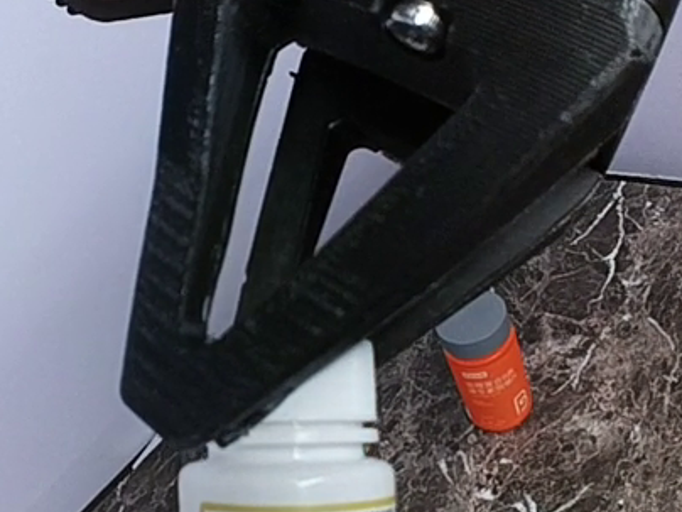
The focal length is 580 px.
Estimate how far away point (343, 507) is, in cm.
7.3
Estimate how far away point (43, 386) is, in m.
0.526
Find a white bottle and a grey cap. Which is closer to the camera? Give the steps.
White bottle: pixel (287, 509), depth ≈ 7.2 cm
Grey cap: pixel (475, 332), depth ≈ 36.8 cm
Depths: 7.2 < 36.8
Closer to the camera: white bottle
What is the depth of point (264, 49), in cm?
8.1
